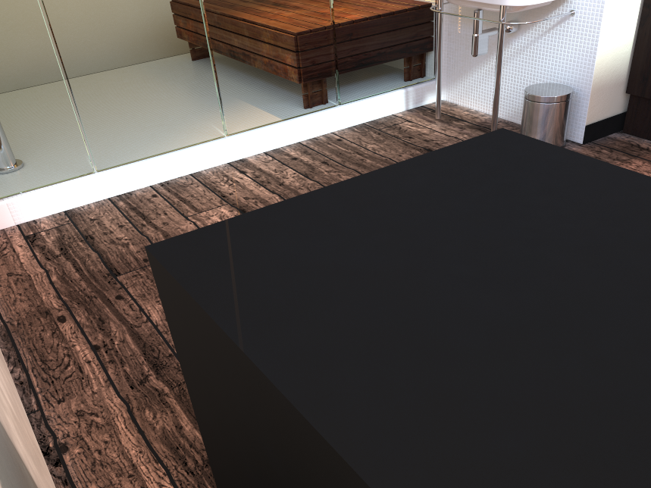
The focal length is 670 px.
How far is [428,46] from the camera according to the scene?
3.91 metres

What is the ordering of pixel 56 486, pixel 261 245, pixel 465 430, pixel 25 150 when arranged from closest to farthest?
pixel 465 430
pixel 261 245
pixel 56 486
pixel 25 150

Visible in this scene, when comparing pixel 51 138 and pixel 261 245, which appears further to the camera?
pixel 51 138

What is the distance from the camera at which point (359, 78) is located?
12.3 ft

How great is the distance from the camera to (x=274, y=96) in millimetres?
3491

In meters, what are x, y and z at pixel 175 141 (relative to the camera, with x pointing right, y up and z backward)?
(-0.73, 0.50, -3.29)

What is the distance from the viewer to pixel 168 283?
1.05 metres

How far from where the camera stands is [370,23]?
11.9 feet

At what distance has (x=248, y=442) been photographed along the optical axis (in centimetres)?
102

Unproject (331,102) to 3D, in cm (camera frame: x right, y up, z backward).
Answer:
(3, 77, -370)

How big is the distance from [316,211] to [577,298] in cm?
46

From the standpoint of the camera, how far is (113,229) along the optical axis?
290 centimetres

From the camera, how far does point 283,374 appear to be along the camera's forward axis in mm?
792

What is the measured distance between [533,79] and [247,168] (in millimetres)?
1518

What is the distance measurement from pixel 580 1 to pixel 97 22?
2129 millimetres

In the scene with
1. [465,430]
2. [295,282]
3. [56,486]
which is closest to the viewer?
[465,430]

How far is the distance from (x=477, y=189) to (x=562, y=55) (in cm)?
239

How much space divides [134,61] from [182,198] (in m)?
0.64

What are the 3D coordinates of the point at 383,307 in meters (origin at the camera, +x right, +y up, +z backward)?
(0.08, -0.08, -0.90)

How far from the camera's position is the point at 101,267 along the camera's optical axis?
103 inches

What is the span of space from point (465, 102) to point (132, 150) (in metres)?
1.92

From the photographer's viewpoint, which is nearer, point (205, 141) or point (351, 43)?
point (205, 141)

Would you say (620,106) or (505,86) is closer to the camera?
(620,106)
